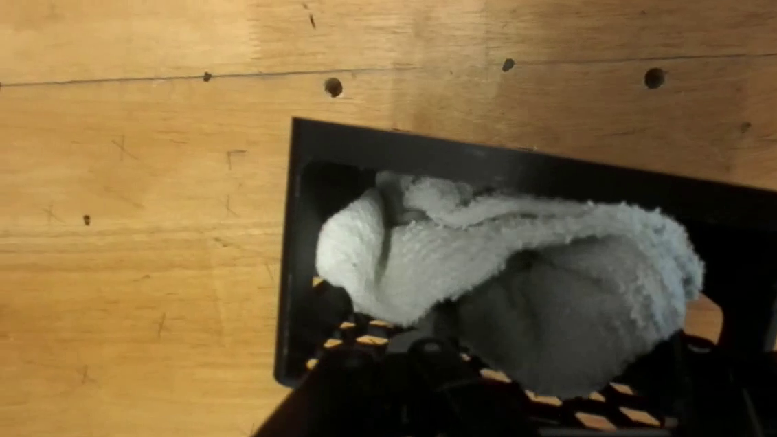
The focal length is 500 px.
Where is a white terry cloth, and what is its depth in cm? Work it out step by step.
Pixel: (575, 272)
Edge pixels: (316, 263), (684, 312)
Size in pixels = √((684 - 316)² + (312 - 263)²) = 371 px
Physical size ≈ 10.0 cm
Distance = focal length × physical size / size in pixels = 500 × 10.0 / 371 = 13.5 cm
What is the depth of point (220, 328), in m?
0.300
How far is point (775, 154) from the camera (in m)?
0.242
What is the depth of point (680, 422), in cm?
9.6
